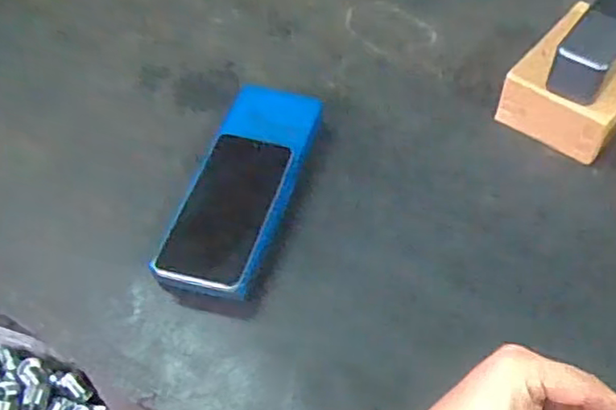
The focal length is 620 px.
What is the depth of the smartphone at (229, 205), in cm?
55.0
